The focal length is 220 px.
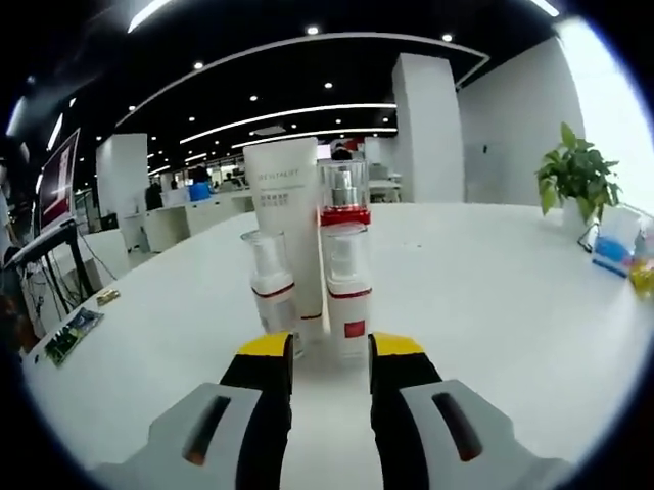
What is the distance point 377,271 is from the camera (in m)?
0.337

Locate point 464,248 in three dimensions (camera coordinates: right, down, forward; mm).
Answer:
(280, 17, 383)

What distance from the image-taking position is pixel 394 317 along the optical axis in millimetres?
221

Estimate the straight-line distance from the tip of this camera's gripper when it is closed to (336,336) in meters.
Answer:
0.022

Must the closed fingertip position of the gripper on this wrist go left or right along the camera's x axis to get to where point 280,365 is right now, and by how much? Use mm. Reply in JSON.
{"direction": "left", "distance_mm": 30}

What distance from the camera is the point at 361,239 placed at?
0.132m

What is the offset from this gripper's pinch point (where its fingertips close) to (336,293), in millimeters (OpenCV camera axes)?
(-6, -22, 5)

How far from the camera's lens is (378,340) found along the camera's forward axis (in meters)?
0.096

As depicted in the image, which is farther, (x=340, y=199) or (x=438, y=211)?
(x=438, y=211)

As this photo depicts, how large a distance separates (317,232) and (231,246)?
0.431m

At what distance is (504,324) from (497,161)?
120.58 inches

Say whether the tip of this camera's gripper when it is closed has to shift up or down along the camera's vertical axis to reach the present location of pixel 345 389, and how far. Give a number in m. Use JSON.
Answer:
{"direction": "down", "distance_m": 0.062}

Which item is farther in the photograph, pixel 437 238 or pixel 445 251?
pixel 437 238

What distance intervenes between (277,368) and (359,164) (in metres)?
0.135

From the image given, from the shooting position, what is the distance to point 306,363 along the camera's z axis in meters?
0.168

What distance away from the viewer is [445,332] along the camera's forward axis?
0.603 ft

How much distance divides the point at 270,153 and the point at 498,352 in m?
0.267

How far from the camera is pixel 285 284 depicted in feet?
0.470

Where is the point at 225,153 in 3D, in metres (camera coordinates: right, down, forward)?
(-2.685, -2.260, 4.828)

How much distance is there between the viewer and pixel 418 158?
2316 mm

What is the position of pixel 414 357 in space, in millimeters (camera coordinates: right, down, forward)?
(37, 50, 77)

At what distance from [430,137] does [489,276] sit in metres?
2.530

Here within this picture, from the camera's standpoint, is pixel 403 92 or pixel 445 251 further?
pixel 403 92

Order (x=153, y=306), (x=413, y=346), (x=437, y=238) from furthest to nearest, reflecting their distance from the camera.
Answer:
(x=437, y=238) > (x=153, y=306) > (x=413, y=346)

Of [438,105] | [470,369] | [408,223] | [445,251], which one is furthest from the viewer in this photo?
[438,105]

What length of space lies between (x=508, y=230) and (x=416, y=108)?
2322 mm

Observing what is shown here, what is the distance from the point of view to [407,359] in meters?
0.077
